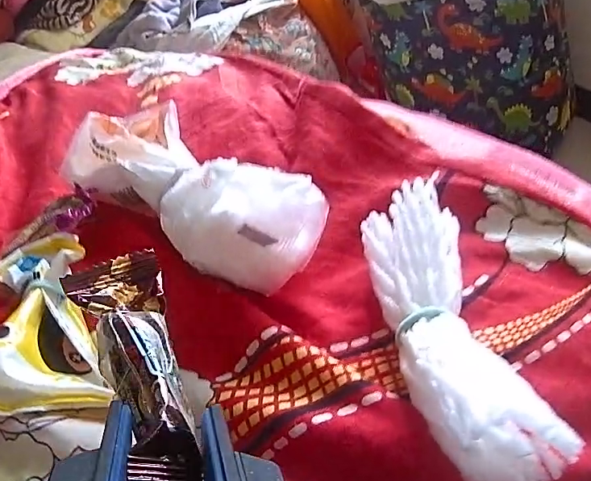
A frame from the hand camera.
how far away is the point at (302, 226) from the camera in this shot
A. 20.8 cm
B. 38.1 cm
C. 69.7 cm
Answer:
A
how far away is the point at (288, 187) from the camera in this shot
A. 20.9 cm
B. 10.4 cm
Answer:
A
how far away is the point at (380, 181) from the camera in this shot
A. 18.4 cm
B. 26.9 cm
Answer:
B
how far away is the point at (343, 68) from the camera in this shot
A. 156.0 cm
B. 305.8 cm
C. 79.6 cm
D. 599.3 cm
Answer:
A
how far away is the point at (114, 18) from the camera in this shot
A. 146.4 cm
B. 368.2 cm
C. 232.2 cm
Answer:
A
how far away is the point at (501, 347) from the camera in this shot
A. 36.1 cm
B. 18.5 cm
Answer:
B
